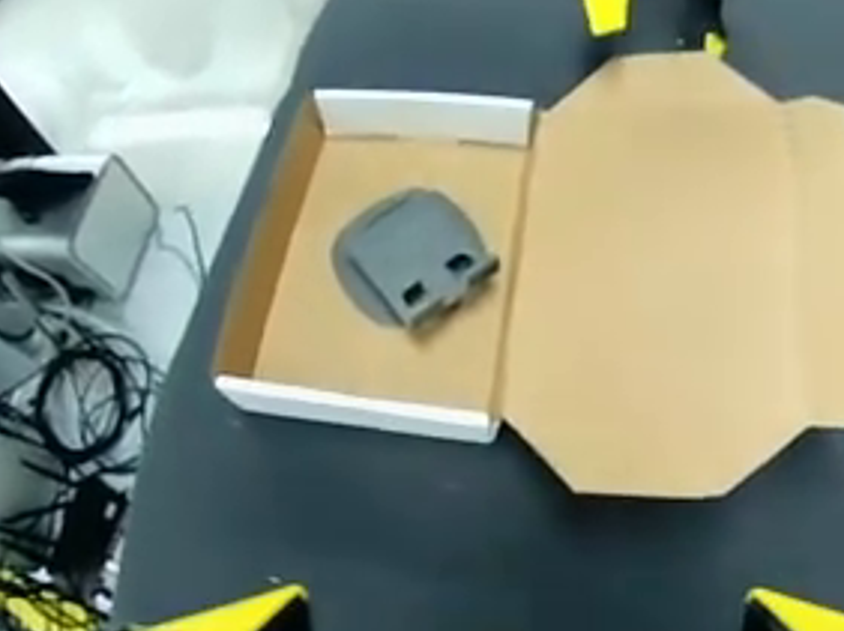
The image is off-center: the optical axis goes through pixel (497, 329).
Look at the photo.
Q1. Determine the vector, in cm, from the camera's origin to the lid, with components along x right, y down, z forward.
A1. (8.9, -4.4, 29.1)

